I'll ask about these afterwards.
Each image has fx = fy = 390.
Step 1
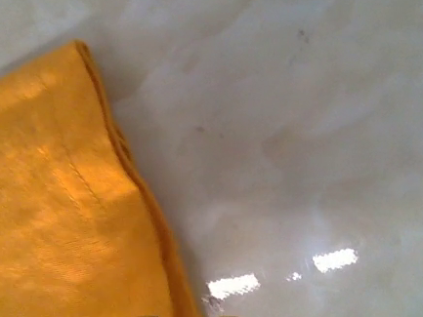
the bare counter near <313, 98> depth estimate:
116 mm
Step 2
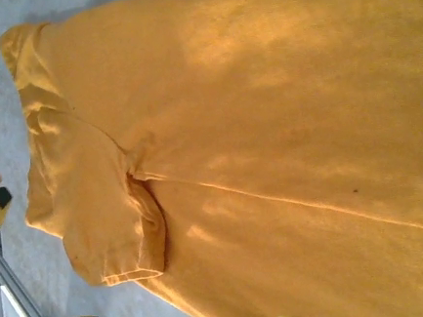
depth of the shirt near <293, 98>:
178 mm
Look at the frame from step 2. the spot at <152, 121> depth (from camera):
243 mm
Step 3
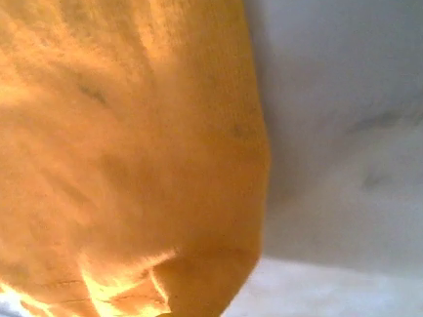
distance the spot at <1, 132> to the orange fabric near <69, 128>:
24 mm
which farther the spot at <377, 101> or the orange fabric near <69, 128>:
The orange fabric near <69, 128>
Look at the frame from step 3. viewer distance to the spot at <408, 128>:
69 mm
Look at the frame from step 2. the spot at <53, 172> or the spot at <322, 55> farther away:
The spot at <53, 172>
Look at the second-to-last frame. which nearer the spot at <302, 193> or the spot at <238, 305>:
The spot at <302, 193>
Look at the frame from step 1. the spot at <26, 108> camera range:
112 mm
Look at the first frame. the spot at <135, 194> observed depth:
116 mm
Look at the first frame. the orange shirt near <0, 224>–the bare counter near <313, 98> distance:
106 mm
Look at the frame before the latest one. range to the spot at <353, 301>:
169 mm
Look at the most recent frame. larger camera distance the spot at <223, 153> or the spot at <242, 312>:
The spot at <242, 312>
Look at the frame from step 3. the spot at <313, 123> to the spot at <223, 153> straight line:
19 mm
